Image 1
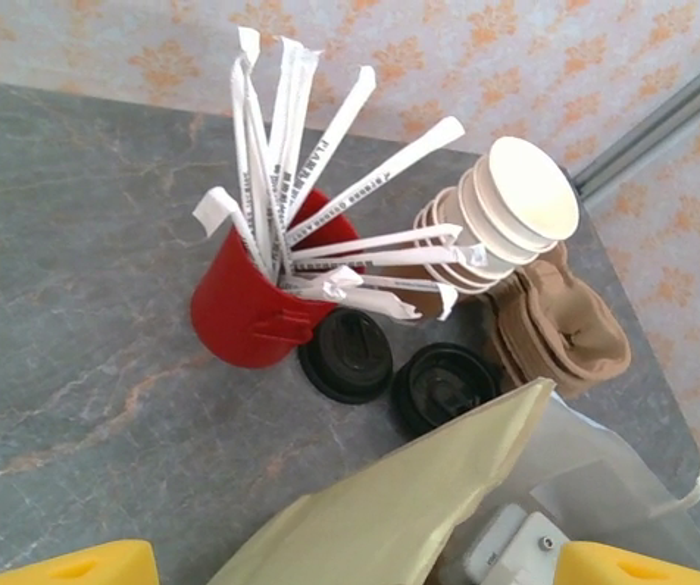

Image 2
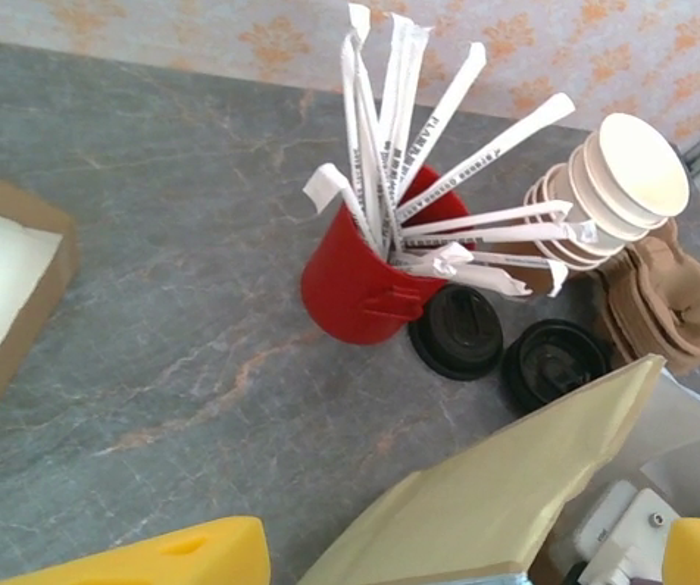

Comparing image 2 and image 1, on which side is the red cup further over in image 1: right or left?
left
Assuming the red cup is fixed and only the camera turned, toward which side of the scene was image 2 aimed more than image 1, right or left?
left
